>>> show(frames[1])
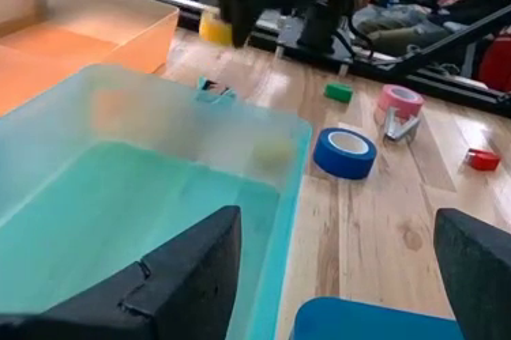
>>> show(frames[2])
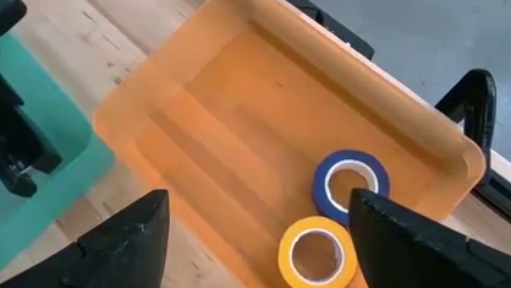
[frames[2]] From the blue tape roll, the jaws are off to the left as seen in the photo.
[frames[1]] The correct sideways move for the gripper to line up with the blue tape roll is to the right.
